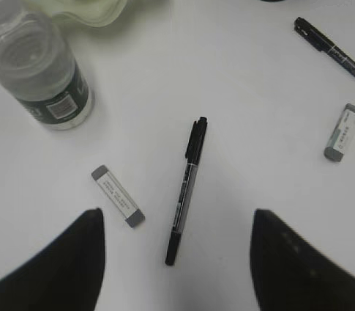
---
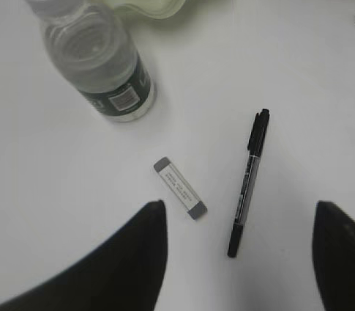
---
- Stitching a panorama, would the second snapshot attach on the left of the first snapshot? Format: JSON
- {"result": "yes"}
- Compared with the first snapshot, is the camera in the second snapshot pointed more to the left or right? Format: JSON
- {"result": "left"}
